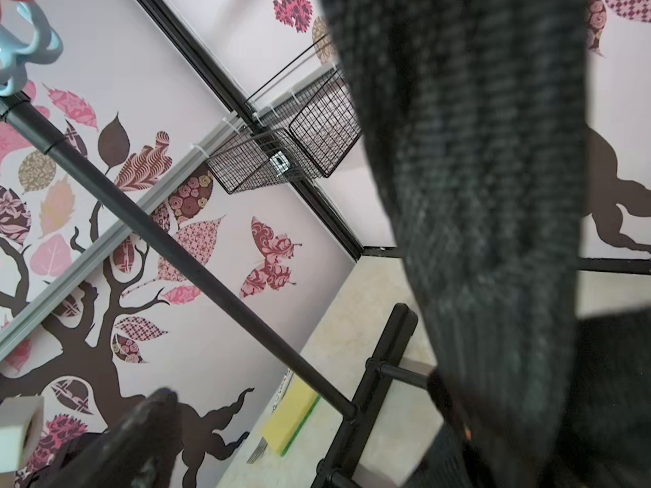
The point at x=313, y=463 and the point at x=609, y=232 differ in depth, and the closer of them is the point at x=609, y=232.
The range from the camera to the point at x=268, y=288 is 850 millimeters.
The straight-line distance between the point at x=4, y=165 and the point at x=624, y=231 is 960 millimeters.
